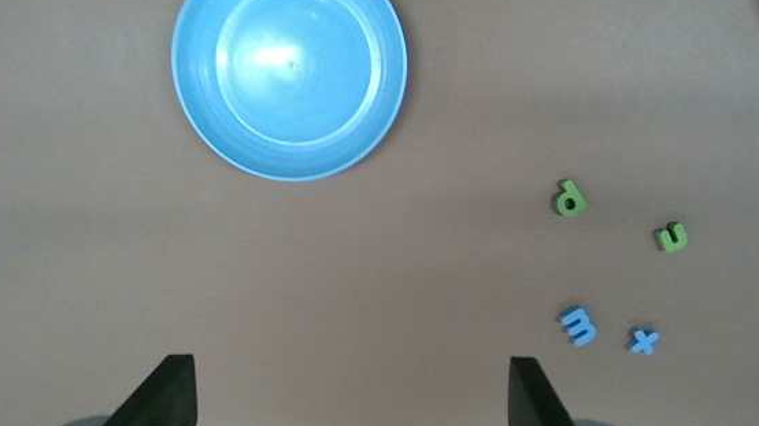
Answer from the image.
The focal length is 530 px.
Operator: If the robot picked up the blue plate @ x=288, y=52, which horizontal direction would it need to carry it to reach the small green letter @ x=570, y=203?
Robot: Right.
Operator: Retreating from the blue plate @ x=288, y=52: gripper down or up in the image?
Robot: Down.
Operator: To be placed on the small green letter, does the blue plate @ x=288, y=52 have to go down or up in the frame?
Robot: Down.
